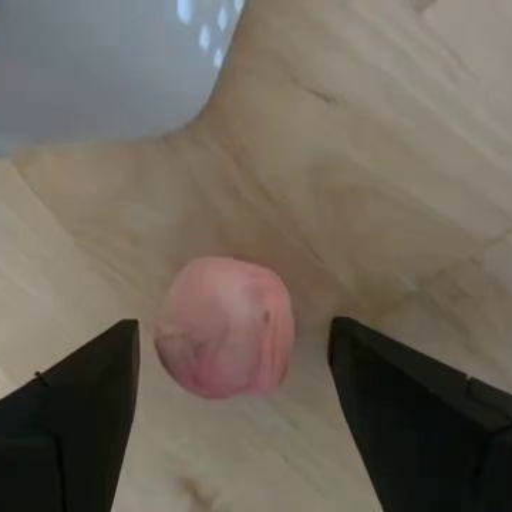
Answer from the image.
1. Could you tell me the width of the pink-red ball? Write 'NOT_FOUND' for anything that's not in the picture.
Approximately 31 millimeters.
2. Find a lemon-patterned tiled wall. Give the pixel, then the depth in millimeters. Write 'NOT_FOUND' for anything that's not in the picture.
NOT_FOUND
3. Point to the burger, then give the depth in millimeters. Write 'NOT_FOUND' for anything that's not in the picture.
NOT_FOUND
